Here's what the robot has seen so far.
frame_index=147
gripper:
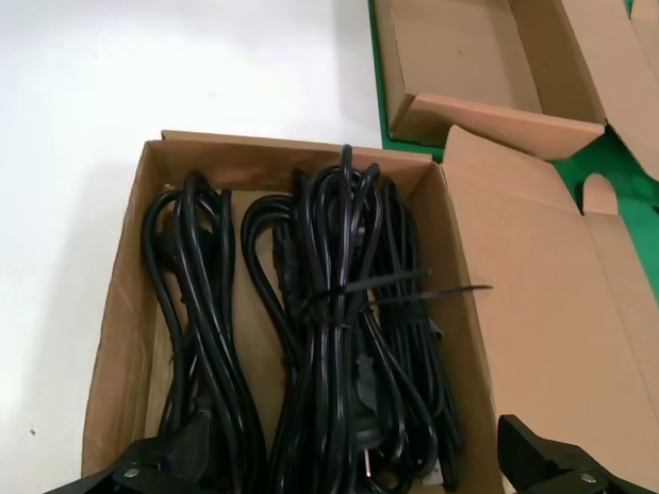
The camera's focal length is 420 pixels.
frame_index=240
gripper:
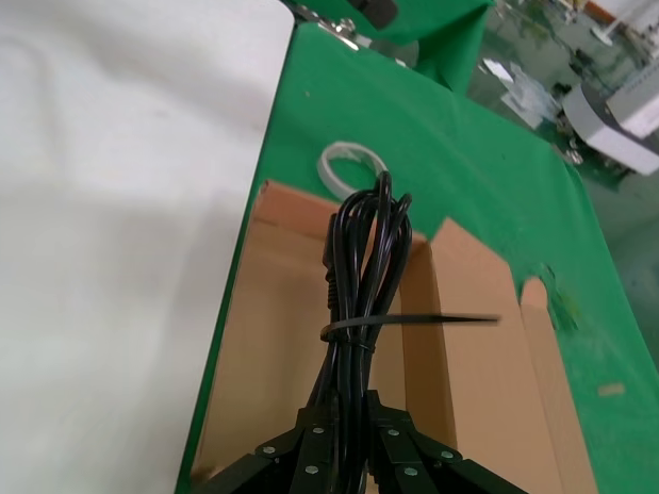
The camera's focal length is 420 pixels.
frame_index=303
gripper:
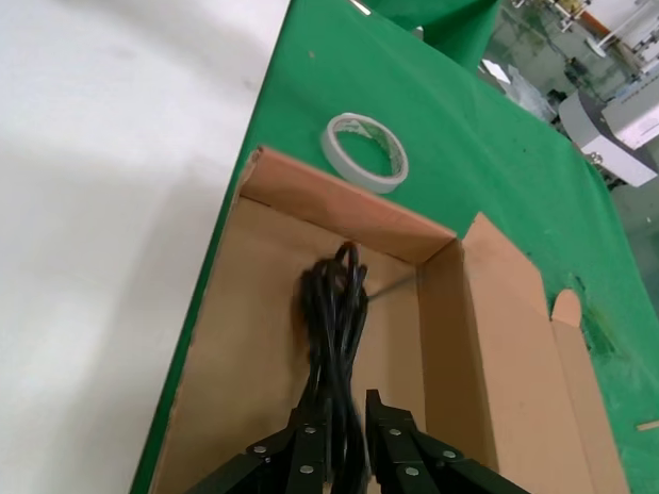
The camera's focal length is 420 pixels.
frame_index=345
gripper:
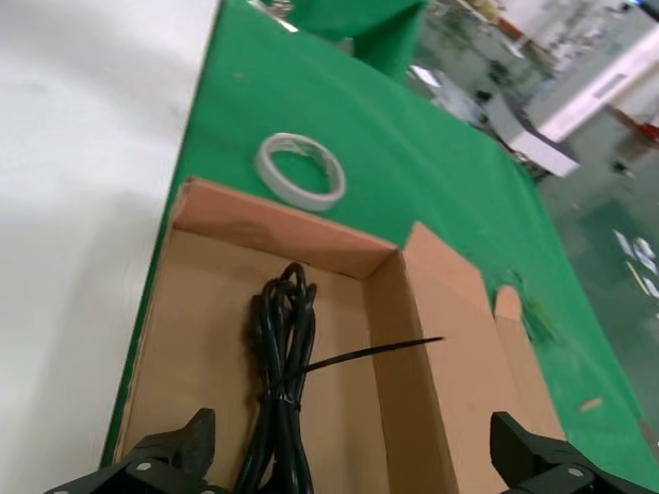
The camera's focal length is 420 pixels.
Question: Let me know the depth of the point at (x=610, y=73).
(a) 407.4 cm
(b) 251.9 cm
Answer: b

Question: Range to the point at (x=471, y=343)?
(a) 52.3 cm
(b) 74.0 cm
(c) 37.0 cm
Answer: c

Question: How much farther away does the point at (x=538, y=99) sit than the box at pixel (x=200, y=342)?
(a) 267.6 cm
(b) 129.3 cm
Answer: a

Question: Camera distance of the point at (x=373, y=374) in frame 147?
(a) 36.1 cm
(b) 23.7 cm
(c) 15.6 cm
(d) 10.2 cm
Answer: b

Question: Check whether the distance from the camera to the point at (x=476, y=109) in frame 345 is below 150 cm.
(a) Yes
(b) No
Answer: b

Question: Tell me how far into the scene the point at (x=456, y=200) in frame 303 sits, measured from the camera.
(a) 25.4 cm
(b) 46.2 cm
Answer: b

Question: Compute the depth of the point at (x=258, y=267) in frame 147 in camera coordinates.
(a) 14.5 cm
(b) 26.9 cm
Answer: b

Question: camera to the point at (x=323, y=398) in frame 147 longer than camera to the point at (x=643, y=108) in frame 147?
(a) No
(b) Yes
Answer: a

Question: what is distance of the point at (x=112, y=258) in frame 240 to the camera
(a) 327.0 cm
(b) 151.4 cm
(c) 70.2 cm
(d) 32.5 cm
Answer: d

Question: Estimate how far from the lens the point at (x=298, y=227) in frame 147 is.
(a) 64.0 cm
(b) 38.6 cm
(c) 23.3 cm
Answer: c

